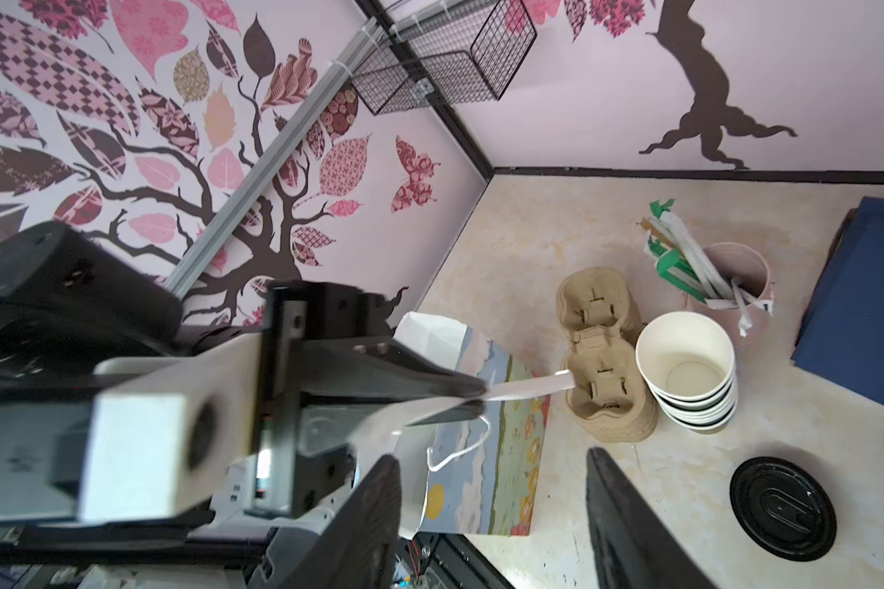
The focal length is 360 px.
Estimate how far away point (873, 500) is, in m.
0.380
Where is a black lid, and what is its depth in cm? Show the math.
Position in the image: (781, 503)
Edge pixels: (753, 539), (813, 478)
Apparent size = sqrt((813 - 753)^2 + (539 - 478)^2) = 86 px
Real size ≈ 8.9 cm
Depth = focal length * real size / apparent size = 360 * 8.9 / 86 = 37.3 cm
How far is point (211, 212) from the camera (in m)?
0.638
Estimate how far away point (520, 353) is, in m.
0.695
